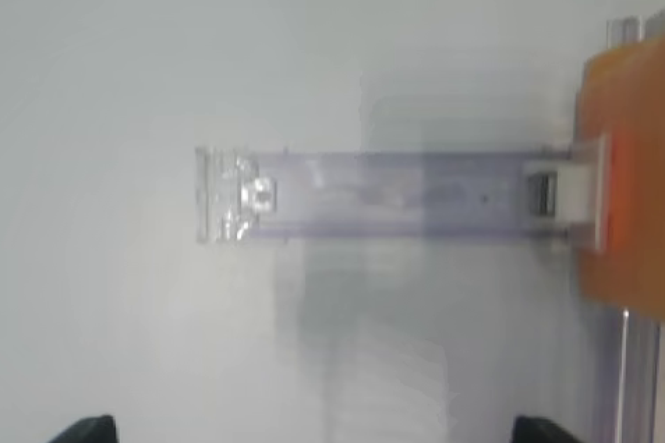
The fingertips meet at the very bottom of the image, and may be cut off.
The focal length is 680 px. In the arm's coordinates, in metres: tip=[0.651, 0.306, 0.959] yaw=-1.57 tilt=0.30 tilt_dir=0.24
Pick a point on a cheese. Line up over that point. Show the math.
Cheese: at (647, 165)
Spot straight below the gripper: (335, 315)
Offset right in the image ≈ 0.096 m
Offset up in the image ≈ 0.056 m
Image right, in the arm's axes = (cos(yaw), sin(yaw)) = (cos(-1.57), sin(-1.57)) = (0.001, -1.000)
Image up, in the arm's axes = (-sin(yaw), cos(yaw)) = (1.000, 0.001)
Move = offset right × image right + offset up × image up = 0.096 × (0.001, -1.000) + 0.056 × (1.000, 0.001) = (0.056, -0.096) m
New position = tip + move = (0.651, 0.306) + (0.056, -0.096) = (0.707, 0.210) m
Length of the move = √(0.056² + (-0.096)²) = 0.111 m
Lined up to begin with (within 0.02 m)? 0.111 ≥ 0.02, so no
